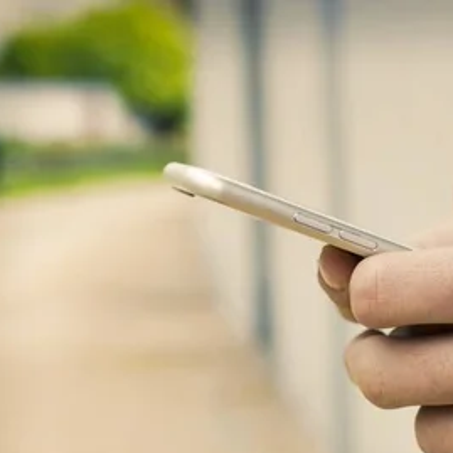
estimated depth of the white smartphone seen at <277, 211> (cm): 46.3
